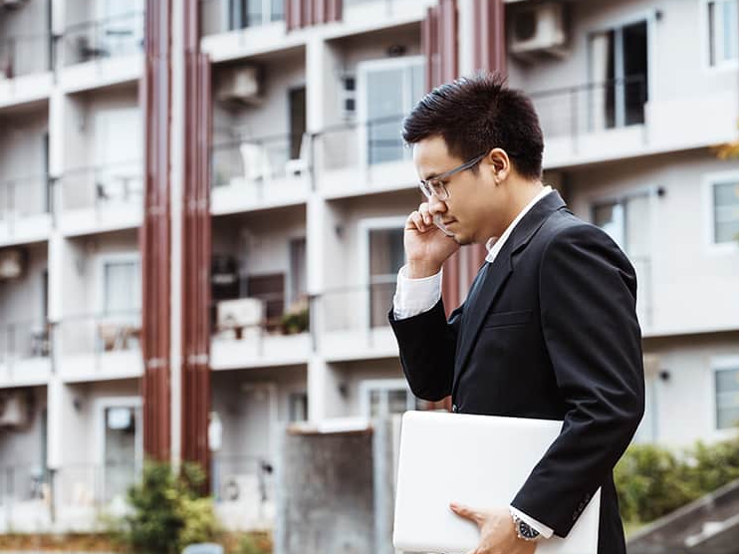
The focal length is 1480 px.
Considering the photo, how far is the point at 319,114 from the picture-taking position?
21.9 meters

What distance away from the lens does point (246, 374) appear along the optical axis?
23058mm

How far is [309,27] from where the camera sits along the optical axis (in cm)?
2189

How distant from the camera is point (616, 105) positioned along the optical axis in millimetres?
19632

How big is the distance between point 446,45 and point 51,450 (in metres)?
9.33

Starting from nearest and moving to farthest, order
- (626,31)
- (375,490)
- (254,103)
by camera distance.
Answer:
1. (375,490)
2. (626,31)
3. (254,103)

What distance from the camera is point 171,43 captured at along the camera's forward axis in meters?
23.1

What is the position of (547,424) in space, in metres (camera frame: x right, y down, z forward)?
(0.32, 0.27, 2.65)

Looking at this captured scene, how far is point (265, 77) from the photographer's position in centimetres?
2307

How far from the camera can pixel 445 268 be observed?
19.7m

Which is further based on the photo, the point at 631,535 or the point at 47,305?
the point at 47,305

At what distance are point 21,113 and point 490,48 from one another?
978cm

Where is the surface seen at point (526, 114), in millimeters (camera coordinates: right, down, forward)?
(299, -310, 2815)

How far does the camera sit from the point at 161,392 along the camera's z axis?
73.9 ft

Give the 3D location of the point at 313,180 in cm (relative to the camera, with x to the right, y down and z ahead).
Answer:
(-82, -140, 2158)

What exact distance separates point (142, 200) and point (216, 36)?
2806 millimetres

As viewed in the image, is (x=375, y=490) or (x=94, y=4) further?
(x=94, y=4)

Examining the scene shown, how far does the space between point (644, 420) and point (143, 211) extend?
870 centimetres

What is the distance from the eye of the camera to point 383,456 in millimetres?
11954

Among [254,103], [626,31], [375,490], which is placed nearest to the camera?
[375,490]

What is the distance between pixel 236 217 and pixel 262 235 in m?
0.52

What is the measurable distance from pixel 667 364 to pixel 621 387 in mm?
16380

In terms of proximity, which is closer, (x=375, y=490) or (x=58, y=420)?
(x=375, y=490)
